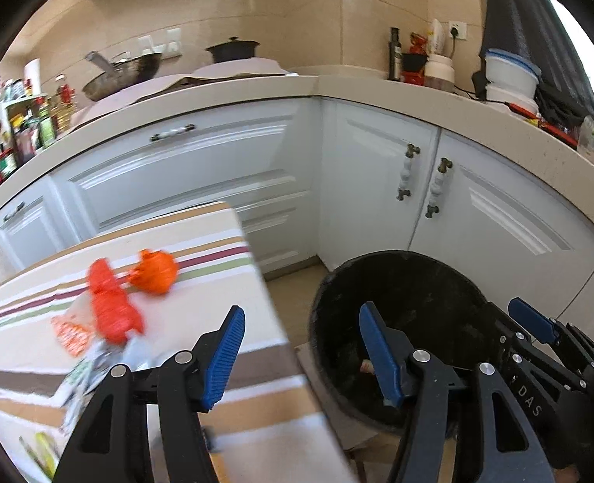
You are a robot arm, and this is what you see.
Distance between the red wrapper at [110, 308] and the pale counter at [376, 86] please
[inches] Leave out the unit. 20.9
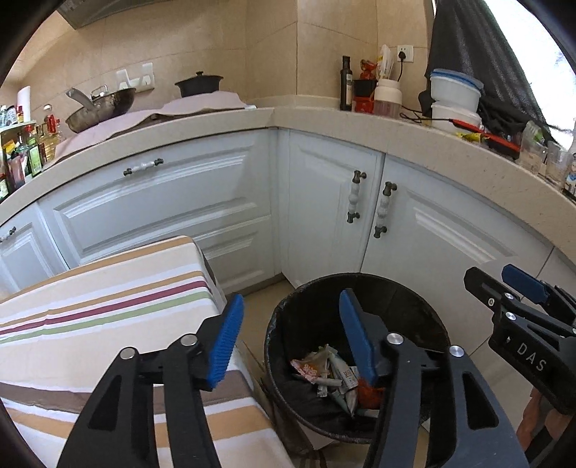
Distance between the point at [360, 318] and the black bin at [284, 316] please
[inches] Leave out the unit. 9.3
